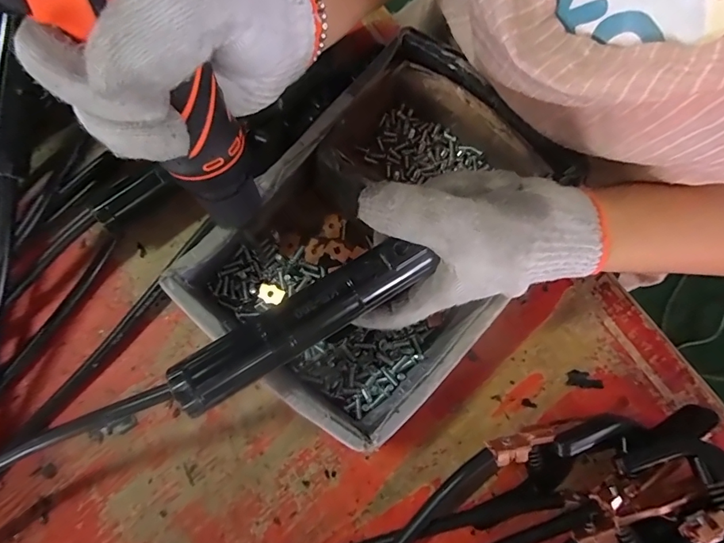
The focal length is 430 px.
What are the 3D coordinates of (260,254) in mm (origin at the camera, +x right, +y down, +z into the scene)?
(-78, -13, 329)

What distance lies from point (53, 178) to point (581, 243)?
33.8cm

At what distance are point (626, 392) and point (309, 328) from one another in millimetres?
241

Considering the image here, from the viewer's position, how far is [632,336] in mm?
325

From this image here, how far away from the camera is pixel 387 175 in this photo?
338 millimetres

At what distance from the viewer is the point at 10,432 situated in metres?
0.302

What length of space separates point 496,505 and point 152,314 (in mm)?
278

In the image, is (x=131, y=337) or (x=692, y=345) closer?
(x=131, y=337)

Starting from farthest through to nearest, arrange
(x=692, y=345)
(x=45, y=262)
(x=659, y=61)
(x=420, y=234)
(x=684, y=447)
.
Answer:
1. (x=692, y=345)
2. (x=45, y=262)
3. (x=684, y=447)
4. (x=420, y=234)
5. (x=659, y=61)

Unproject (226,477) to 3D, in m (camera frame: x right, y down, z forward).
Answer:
(-0.093, 0.142, 0.294)

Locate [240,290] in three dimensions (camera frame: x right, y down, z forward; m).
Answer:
(-0.090, 0.014, 0.316)

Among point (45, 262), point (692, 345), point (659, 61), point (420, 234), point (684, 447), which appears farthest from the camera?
point (692, 345)

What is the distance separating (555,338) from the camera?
1.049 feet

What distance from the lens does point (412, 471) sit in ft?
0.974

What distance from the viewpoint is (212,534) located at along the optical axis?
0.940 ft

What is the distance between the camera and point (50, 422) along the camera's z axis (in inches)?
11.89

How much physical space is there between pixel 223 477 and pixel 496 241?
0.784 feet

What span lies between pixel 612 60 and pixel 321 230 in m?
0.215

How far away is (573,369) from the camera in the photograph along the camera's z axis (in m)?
0.316

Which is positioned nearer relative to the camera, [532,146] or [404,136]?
[532,146]

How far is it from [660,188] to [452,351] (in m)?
0.159

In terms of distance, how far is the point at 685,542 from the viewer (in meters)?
0.243

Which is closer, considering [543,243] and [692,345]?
[543,243]
